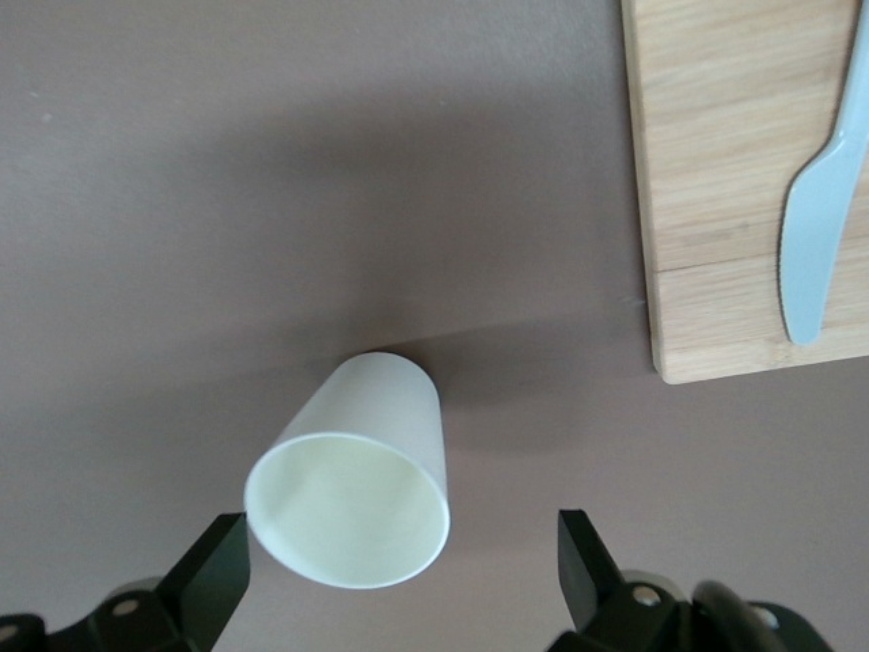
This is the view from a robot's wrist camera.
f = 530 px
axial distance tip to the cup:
57 mm
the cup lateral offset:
28 mm to the left
